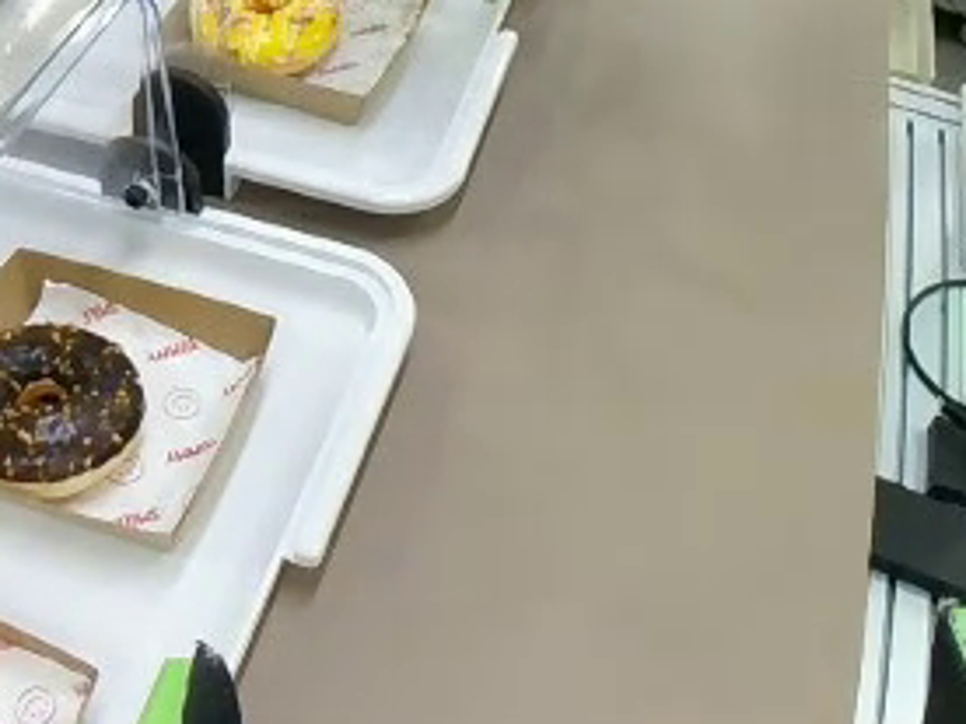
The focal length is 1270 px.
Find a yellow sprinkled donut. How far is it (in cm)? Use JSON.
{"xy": [260, 19], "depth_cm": 75.7}
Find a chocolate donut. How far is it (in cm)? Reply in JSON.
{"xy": [43, 403], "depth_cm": 55.6}
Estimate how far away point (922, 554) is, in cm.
75.2
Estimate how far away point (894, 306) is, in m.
0.914
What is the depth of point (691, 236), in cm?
72.3
